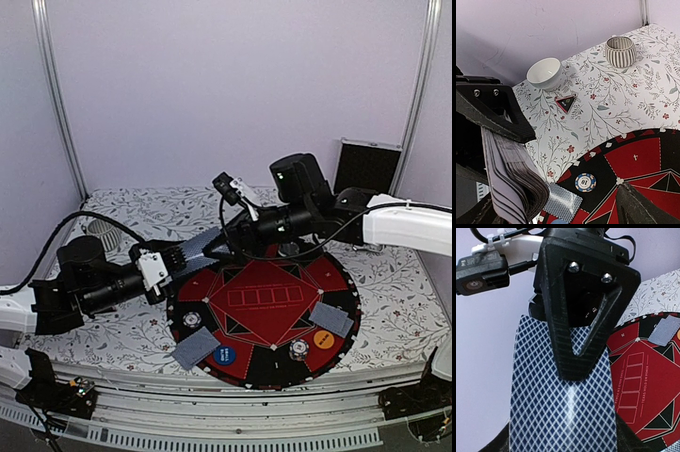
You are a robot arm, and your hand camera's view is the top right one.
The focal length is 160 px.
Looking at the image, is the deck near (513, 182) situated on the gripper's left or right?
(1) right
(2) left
(2) left
